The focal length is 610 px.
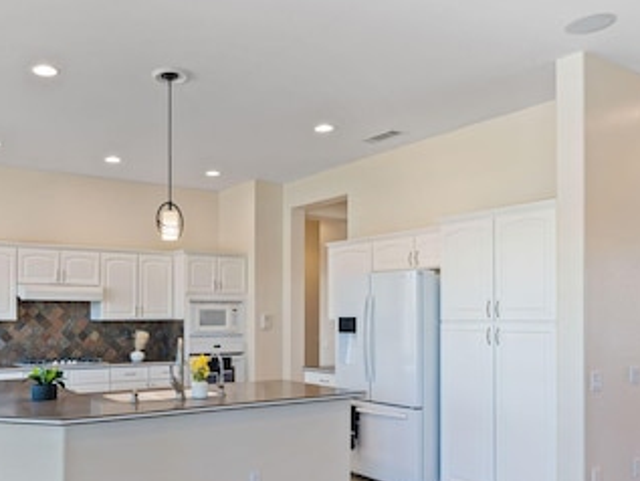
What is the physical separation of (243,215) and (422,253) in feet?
8.41

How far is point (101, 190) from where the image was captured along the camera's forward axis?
6754mm

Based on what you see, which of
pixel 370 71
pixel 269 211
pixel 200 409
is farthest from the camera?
pixel 269 211

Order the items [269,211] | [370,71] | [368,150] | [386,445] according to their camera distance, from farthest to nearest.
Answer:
1. [269,211]
2. [368,150]
3. [386,445]
4. [370,71]

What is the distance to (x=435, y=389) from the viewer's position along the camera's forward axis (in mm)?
5071

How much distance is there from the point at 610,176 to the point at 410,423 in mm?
2215

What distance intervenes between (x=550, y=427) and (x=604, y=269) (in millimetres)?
1080

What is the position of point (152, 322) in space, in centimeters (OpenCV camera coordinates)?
(-200, 97, 699)

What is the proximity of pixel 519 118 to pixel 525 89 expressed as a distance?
0.47 meters

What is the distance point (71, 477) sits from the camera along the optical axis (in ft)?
9.62

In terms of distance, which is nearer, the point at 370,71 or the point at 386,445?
the point at 370,71

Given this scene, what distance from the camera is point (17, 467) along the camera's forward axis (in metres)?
2.91

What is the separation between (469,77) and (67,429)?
341cm

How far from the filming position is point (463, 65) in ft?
14.1

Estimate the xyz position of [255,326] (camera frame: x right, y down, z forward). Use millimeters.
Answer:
(-768, 1003, 7024)

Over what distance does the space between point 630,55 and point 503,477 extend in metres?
2.88

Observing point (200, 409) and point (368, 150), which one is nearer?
point (200, 409)

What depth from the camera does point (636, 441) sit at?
14.8 feet

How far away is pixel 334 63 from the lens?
13.5 ft

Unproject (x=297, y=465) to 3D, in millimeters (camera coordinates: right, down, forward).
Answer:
(-151, 1483, 3929)

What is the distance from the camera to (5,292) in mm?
5650

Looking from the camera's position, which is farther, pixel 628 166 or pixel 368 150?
pixel 368 150

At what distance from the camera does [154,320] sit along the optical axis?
690cm
